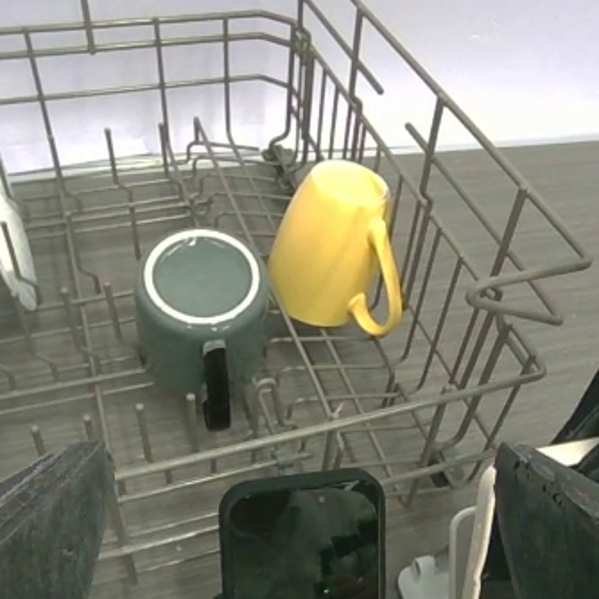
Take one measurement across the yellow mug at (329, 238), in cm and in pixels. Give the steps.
True size ≈ 11.9 cm
Endpoints: (321, 163), (340, 325)
Size in pixels = √((340 − 321)² + (325 − 163)²) = 163 px
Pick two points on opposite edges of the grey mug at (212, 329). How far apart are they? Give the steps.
True size ≈ 8.0 cm
Endpoints: (138, 329), (266, 329)
Size in pixels = 266 − 138 = 128 px
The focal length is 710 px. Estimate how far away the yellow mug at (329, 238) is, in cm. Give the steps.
Depth = focal length × true size / size in pixels = 710 × 11.9 / 163 = 51.8 cm
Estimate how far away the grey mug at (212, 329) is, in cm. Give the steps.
Depth = focal length × true size / size in pixels = 710 × 8.0 / 128 = 44.4 cm
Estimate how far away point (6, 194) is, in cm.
56.6
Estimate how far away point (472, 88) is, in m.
0.773
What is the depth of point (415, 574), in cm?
46.4
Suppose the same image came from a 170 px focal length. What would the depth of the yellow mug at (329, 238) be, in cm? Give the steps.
Depth = focal length × true size / size in pixels = 170 × 11.9 / 163 = 12.4 cm
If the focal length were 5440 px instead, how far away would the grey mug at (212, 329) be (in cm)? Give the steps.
Depth = focal length × true size / size in pixels = 5440 × 8.0 / 128 = 340.0 cm
